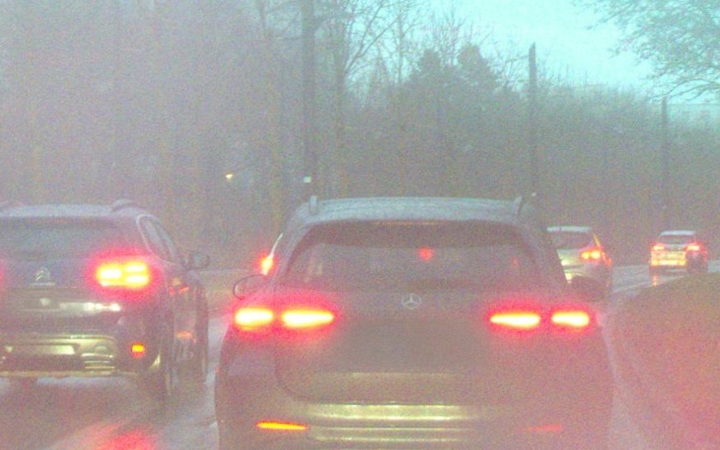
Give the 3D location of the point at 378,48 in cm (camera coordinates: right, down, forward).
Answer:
(8, -76, 1225)

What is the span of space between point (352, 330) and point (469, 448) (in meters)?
0.72

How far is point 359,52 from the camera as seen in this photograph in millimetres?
12277

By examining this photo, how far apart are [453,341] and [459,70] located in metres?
1.17

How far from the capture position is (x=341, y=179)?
40.4 feet

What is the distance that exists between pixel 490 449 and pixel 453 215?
3.41 ft

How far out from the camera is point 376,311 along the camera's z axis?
1231 cm

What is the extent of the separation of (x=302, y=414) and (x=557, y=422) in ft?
3.65

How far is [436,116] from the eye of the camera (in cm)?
1230

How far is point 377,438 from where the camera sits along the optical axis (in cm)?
1226

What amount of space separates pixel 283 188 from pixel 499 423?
1.39m

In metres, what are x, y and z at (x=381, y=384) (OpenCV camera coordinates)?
(0.09, 0.69, 12.31)

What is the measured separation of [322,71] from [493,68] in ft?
2.46

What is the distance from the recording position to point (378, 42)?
1228cm

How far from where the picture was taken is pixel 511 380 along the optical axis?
1228 centimetres

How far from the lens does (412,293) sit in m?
12.4

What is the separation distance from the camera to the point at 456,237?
40.3 ft

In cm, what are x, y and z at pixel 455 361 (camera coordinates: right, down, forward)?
(42, 60, 1230)
